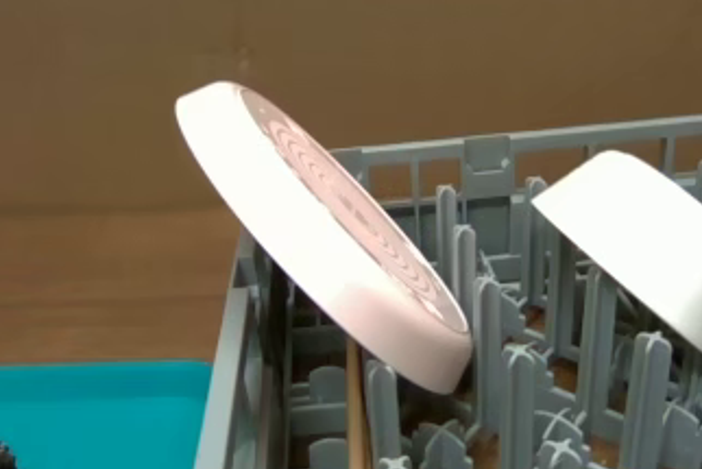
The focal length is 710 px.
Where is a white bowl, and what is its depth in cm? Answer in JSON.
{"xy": [306, 208], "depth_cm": 25.1}
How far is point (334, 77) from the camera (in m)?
0.594
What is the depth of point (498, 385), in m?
0.334
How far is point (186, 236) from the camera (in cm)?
59.7
